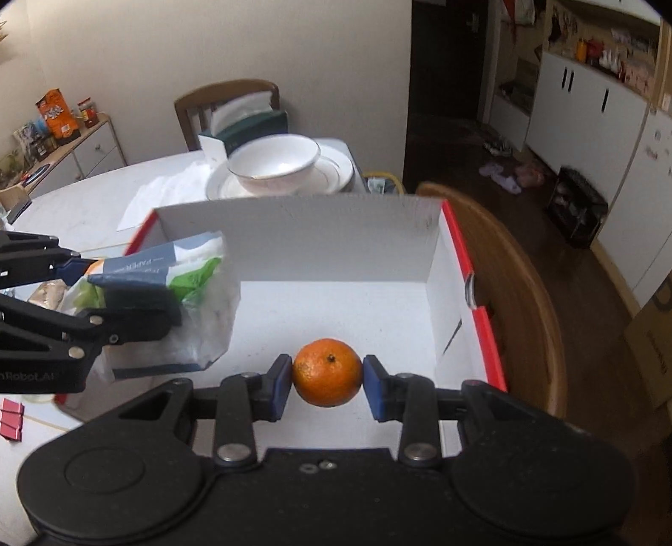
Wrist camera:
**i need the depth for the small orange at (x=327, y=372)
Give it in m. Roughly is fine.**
0.13 meters

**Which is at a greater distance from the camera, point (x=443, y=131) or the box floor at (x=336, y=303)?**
point (x=443, y=131)

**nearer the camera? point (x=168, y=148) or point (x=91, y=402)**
point (x=91, y=402)

